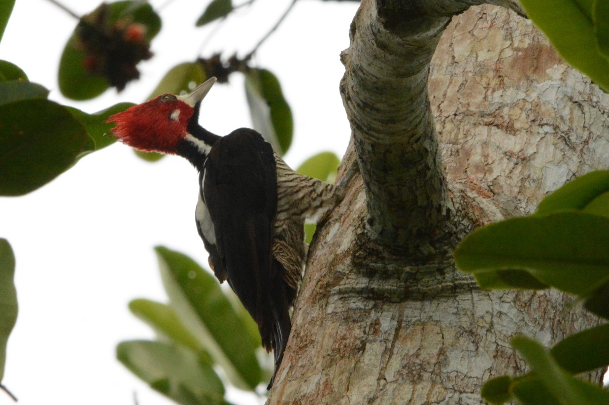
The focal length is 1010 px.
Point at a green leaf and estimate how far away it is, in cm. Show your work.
Location: (210, 317)
Opposite edges: (160, 246), (256, 384)
Size in the image = sqrt((256 - 160)^2 + (384 - 246)^2) = 168 px
Real size ≈ 15.6 cm
Depth = focal length * real size / size in the image = 1010 * 15.6 / 168 = 93.8 cm
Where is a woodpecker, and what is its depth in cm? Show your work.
Location: (238, 206)
Opposite edges: (167, 94), (289, 333)
Size in the image = sqrt((289 - 167)^2 + (333 - 94)^2) = 268 px
Real size ≈ 27.1 cm
Depth = focal length * real size / size in the image = 1010 * 27.1 / 268 = 102.1 cm
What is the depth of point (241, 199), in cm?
101.2
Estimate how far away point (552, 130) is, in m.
0.758
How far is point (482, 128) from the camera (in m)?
0.764
